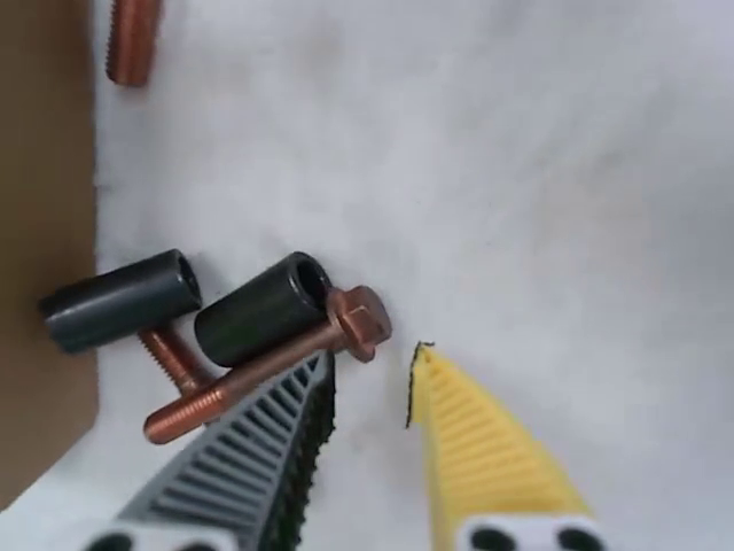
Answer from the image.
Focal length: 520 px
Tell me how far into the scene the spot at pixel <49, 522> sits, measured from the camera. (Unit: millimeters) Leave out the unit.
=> 204
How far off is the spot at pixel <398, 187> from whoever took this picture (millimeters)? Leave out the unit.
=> 145
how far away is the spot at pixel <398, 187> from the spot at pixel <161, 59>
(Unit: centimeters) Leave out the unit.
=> 7.5
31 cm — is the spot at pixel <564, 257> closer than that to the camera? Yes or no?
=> yes
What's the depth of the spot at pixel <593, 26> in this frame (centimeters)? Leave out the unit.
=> 12.5
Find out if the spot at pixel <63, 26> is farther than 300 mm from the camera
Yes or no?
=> no
